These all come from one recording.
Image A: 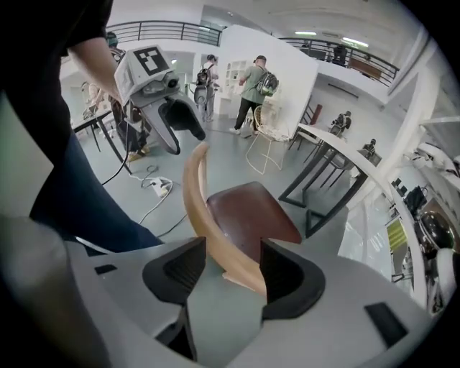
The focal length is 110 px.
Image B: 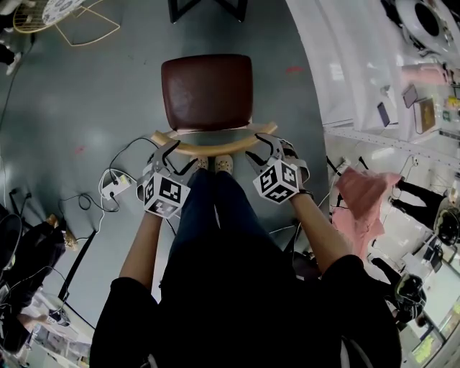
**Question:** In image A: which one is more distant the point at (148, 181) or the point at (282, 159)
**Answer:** point at (282, 159)

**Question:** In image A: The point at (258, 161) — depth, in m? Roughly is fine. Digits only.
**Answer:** 1.6

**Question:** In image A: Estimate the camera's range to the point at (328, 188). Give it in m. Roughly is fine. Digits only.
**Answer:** 1.4

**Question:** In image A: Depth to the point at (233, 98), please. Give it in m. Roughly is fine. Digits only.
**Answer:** 2.9

